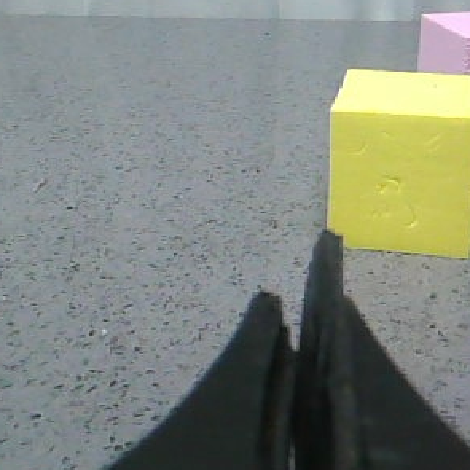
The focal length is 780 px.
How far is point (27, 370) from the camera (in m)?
0.25
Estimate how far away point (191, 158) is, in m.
0.42
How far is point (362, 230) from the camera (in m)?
0.32
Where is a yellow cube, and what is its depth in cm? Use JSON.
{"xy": [407, 129], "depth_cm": 30.4}
